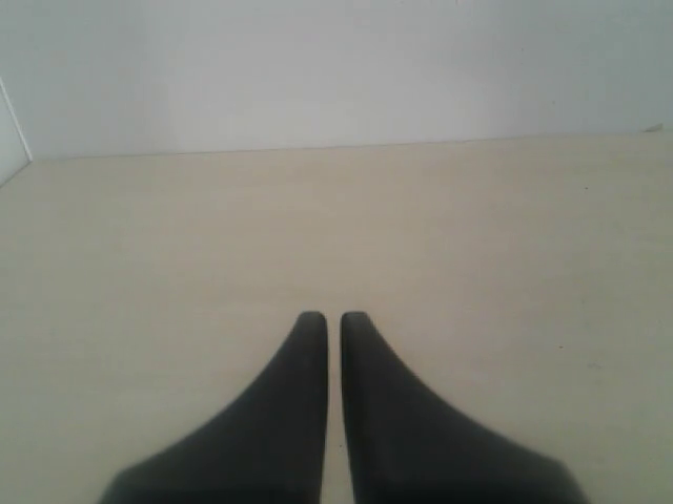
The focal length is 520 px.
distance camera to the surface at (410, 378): 8.0 centimeters.
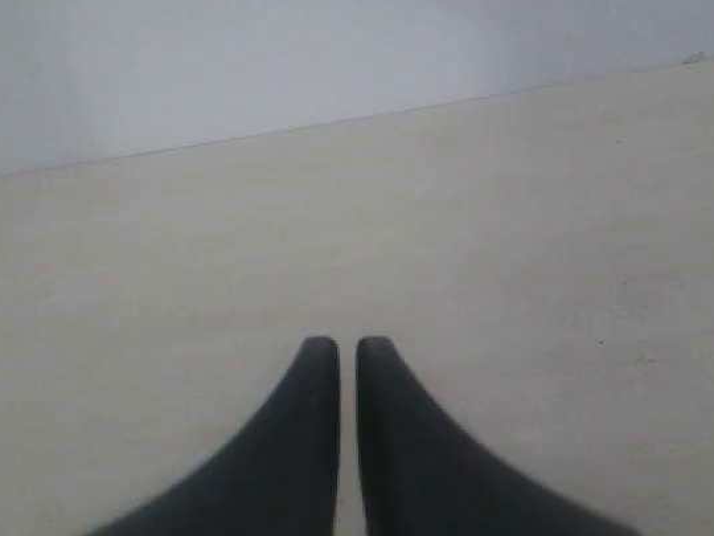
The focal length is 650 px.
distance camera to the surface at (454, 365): 37.0 centimeters.
